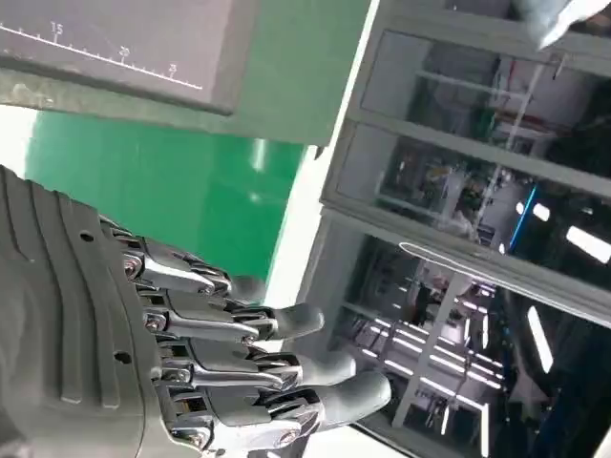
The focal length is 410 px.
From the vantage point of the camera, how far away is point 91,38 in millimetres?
264

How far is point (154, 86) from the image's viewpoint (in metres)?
0.324

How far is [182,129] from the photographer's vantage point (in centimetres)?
41.5

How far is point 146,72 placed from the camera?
313 mm

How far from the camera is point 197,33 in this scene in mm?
344

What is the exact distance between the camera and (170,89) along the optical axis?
341mm

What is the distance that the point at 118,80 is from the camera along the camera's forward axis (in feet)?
0.970

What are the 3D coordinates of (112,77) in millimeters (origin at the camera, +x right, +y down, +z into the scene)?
(-136, -107, 289)

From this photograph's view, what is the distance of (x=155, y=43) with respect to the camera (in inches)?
12.20

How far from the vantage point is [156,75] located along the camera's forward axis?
0.323 m
